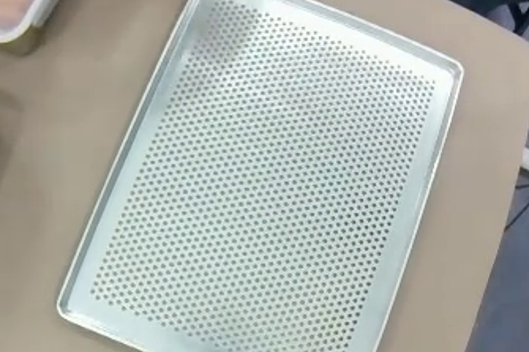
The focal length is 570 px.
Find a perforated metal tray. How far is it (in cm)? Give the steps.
Position in the image: (248, 237)
Opposite edges: (125, 138), (409, 245)
Size in the image = sqrt((409 - 125)^2 + (245 - 138)^2) = 303 px
Real size: about 30.7 cm
Depth = focal length * real size / size in the image = 570 * 30.7 / 303 = 57.8 cm
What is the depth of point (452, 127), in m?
0.574
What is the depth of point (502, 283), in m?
1.438
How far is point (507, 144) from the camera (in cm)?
57.6
